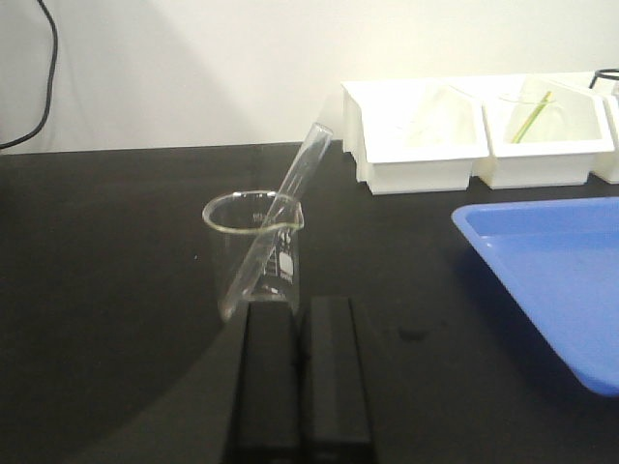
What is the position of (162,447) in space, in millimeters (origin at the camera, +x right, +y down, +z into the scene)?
(-18, 31, 64)

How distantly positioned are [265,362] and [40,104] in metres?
0.874

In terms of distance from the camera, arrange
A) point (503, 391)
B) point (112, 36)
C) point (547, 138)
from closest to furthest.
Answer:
point (503, 391), point (547, 138), point (112, 36)

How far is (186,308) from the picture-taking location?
0.422 meters

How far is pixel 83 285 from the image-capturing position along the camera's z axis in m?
0.460

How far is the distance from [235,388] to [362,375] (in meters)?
0.022

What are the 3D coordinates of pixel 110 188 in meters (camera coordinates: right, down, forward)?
(-0.275, -0.035, 0.691)

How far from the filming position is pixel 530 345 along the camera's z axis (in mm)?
368

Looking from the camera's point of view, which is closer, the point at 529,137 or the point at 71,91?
the point at 529,137

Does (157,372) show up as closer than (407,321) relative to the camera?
Yes

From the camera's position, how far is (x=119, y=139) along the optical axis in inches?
33.57

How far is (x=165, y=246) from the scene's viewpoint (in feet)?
1.735

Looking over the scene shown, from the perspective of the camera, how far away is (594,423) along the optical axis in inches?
11.91

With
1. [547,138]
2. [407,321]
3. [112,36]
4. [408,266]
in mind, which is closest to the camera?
[407,321]

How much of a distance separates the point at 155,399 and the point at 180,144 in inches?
23.70

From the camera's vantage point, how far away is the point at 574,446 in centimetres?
28.8

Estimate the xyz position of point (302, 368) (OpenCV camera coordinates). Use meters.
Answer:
(0.000, 0.029, 0.088)

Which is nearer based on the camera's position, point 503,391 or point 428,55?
point 503,391

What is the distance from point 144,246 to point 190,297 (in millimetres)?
124

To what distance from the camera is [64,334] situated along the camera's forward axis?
0.395 meters

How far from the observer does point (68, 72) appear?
0.799 metres

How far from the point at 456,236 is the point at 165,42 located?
22.25 inches

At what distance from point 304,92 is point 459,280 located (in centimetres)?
49.7
